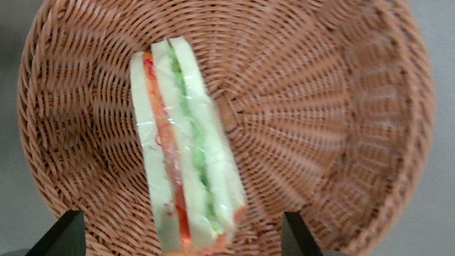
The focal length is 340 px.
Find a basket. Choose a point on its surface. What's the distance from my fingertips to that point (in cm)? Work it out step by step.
Where the fingertips would meet: pixel (185, 216), depth ≈ 16.3 cm
Basket: pixel (339, 52), depth ≈ 25.9 cm
Forward = object depth - fingertip depth = 25.9 - 16.3 = 9.6 cm
Right of the fingertips ≈ 11.2 cm
Down from the fingertips ≈ -9.6 cm
Straight-line distance = sqrt(forward^2 + right^2 + down^2) = sqrt(9.6^2 + 11.2^2 + (-9.6)^2) = 17.6 cm
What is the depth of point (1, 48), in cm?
29.3
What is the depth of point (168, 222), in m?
0.183
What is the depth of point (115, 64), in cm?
27.7
